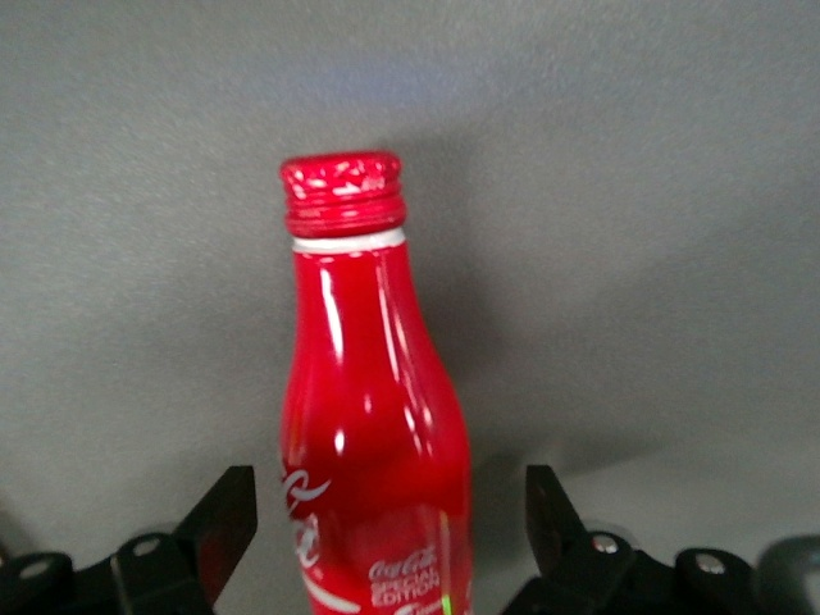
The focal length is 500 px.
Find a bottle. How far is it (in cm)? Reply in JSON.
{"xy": [369, 397], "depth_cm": 11.7}
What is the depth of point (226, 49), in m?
0.135
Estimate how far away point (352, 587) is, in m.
0.120
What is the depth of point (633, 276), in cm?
15.2
